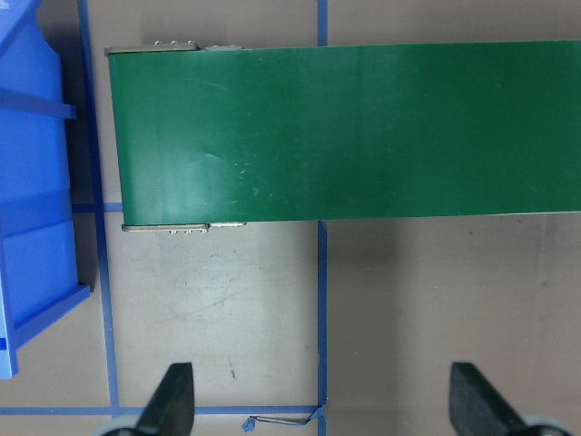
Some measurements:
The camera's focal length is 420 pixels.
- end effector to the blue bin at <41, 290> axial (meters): 0.225
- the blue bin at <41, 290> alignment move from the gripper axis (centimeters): 24.7 to the left, 3.4 down
